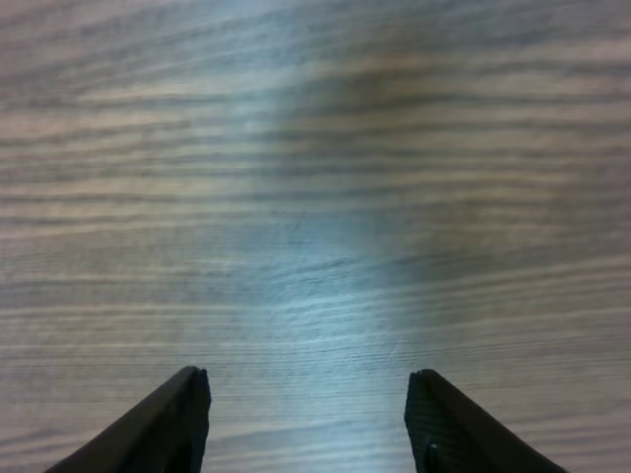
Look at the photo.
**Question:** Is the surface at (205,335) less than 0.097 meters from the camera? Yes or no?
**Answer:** No

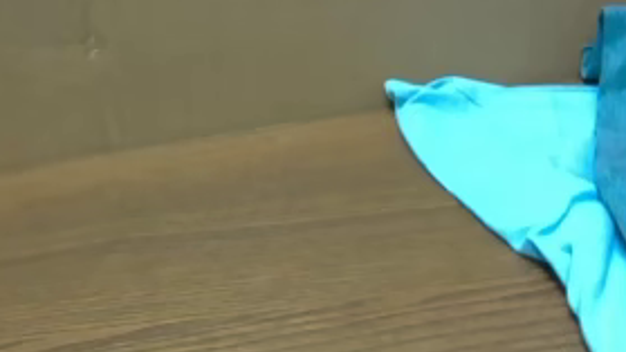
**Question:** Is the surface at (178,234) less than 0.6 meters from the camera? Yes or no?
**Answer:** Yes

